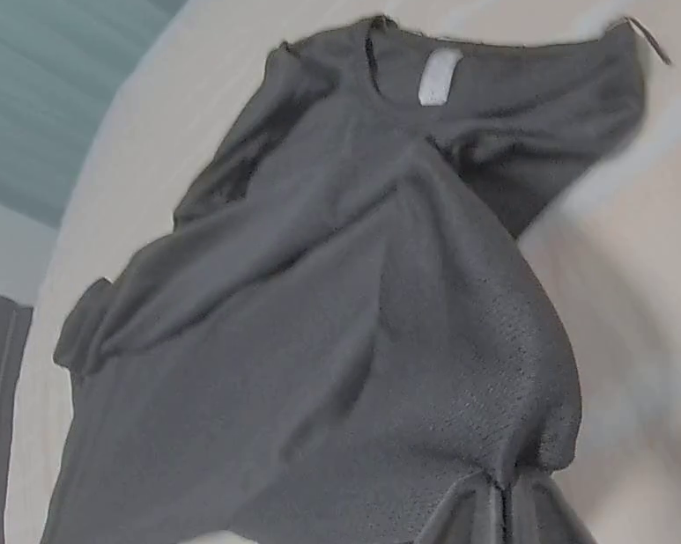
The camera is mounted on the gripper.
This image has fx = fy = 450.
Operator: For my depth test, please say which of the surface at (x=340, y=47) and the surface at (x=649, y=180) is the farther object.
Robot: The surface at (x=340, y=47).
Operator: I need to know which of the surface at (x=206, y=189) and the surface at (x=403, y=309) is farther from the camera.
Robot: The surface at (x=206, y=189).
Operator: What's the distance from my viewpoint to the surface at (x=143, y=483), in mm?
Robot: 327mm.
